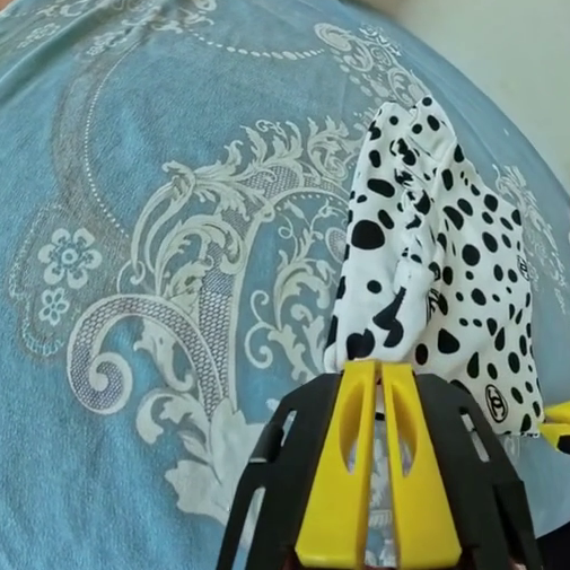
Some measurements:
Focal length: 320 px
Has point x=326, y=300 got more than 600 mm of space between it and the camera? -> no
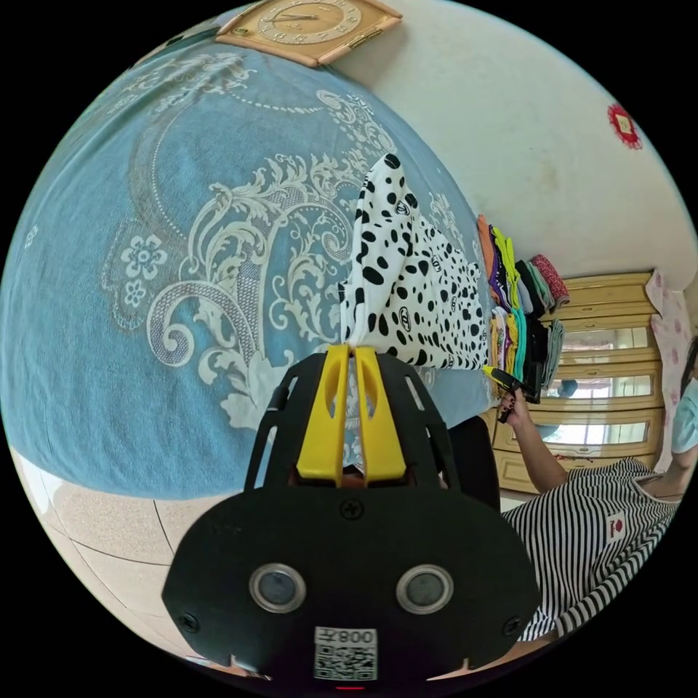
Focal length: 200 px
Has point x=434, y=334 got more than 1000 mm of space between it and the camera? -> no
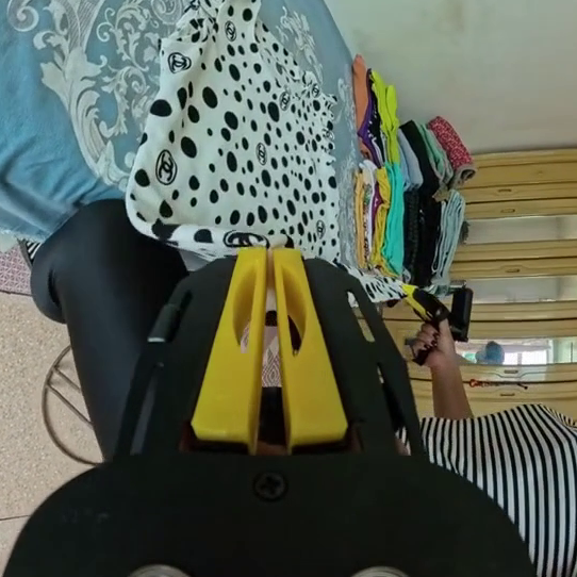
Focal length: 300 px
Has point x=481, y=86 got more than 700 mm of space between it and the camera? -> yes
